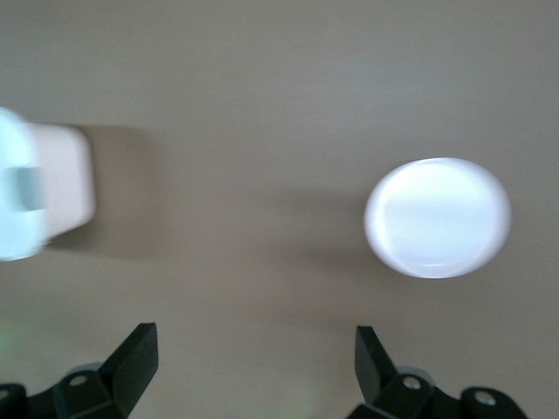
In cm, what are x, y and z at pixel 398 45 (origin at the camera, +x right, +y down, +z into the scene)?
(17.0, -24.0, 48.7)

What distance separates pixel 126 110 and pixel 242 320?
1.449 ft

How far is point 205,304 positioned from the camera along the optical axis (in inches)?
25.47

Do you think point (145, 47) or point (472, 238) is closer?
point (472, 238)

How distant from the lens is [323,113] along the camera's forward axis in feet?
1.738

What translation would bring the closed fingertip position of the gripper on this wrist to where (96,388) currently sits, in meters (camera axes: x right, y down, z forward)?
(-0.048, -0.003, -0.058)

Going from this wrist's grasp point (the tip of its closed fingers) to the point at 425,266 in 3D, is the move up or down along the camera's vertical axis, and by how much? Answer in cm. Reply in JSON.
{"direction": "down", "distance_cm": 2.8}

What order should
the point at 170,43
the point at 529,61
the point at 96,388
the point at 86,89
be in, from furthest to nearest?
the point at 86,89 > the point at 170,43 > the point at 529,61 > the point at 96,388

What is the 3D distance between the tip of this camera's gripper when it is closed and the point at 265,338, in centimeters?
49.9

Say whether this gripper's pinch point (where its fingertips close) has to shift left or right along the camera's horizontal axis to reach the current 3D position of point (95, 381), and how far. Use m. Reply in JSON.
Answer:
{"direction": "left", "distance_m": 0.047}

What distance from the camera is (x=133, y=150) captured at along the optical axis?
62.1cm

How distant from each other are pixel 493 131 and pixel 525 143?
4.5 centimetres

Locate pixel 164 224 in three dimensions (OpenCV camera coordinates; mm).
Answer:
(-220, 26, 635)

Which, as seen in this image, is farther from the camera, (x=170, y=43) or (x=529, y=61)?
(x=170, y=43)

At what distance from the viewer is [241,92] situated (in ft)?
1.816

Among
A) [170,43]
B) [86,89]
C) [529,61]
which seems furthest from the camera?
[86,89]

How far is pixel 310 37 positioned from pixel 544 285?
20.24 inches

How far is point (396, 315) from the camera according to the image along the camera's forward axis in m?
0.563

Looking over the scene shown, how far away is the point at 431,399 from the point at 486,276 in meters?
0.500

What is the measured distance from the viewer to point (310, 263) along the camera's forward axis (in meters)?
0.581

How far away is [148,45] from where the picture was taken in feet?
1.888

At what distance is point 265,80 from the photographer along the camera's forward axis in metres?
0.541

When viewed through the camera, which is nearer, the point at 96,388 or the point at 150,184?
the point at 96,388

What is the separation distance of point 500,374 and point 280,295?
37.8 centimetres

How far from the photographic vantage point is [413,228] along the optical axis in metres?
0.523

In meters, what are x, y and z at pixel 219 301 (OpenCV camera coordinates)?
(-0.117, 0.171, 0.638)

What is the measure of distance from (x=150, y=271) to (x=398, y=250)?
46.5 cm
